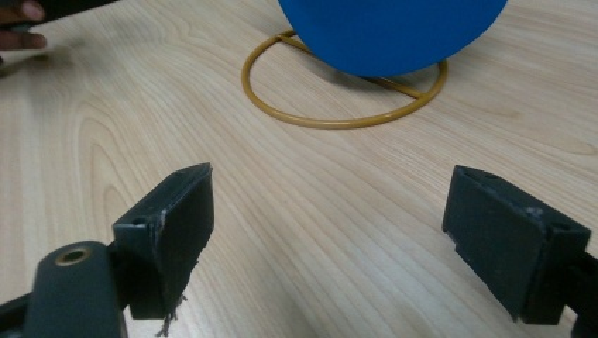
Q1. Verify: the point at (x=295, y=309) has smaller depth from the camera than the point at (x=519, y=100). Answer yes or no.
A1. yes

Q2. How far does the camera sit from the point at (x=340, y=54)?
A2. 7.9 inches

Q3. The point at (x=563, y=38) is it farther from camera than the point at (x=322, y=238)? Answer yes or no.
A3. yes

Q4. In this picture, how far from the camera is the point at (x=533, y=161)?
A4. 6.3 inches

